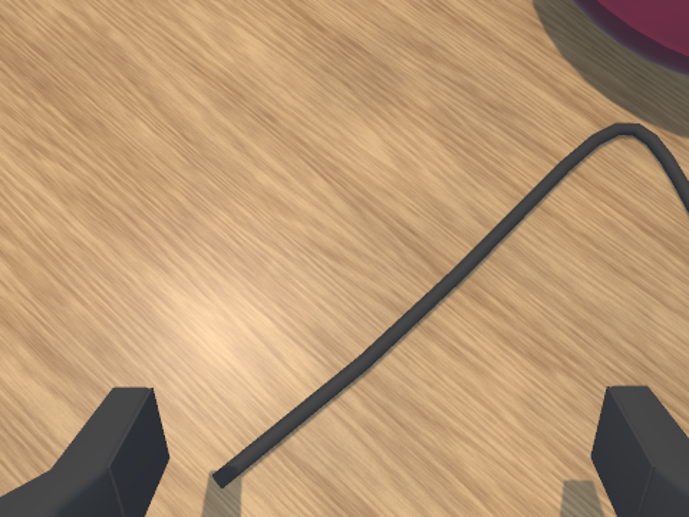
Is the surface at (x=214, y=425) less than 400 mm from the camera? Format: JSON
Answer:
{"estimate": true}
From the camera, how far is the surface at (x=43, y=428)? (Unit: millimeters) Format: JSON
Answer:
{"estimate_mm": 192}
Estimate the distance from the camera to the surface at (x=470, y=269). (Unit: millimeters) Format: JSON
Answer:
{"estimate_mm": 214}
